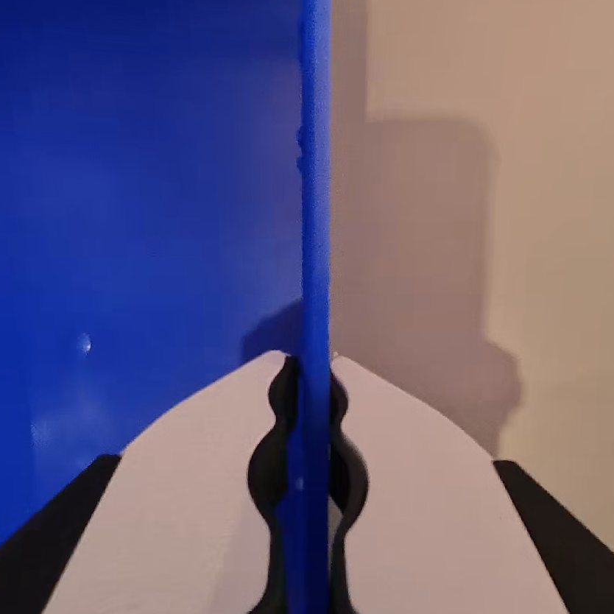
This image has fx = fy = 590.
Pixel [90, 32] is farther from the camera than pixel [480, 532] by 14 centimetres.
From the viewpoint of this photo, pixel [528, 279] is 20 centimetres away.
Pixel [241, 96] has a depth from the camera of 21 centimetres.
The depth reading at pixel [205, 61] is 22 centimetres.
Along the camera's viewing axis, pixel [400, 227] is 21 centimetres out.
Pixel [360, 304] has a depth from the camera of 21 centimetres.
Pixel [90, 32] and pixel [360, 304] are 13 centimetres apart.
